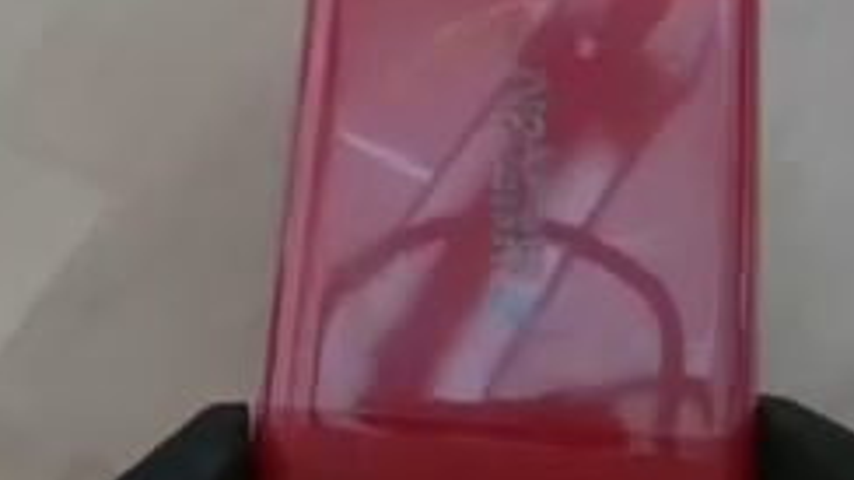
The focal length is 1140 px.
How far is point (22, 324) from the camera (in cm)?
12.3
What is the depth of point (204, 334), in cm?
12.2
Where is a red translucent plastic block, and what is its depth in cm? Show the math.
Position in the image: (505, 390)
Opposite edges: (283, 245), (751, 275)
Size in pixels = sqrt((751 - 283)^2 + (275 - 245)^2) = 469 px
Real size ≈ 4.1 cm
Distance = focal length * real size / size in pixels = 1140 * 4.1 / 469 = 10.0 cm
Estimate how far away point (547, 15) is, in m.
0.105
